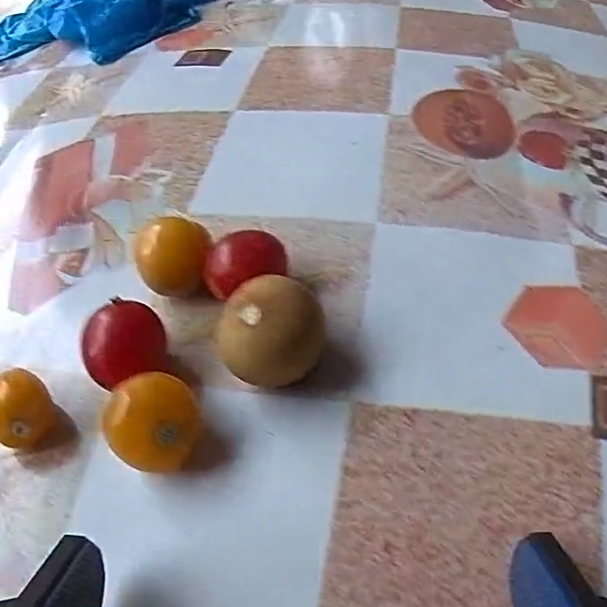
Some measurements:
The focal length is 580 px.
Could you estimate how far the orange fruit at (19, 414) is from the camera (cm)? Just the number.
13.1
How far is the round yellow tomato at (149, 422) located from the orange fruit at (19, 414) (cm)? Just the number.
3.8
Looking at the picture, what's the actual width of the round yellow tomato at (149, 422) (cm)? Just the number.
2.2
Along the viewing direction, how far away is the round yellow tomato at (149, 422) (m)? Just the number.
0.122
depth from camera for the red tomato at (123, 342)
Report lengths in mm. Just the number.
136
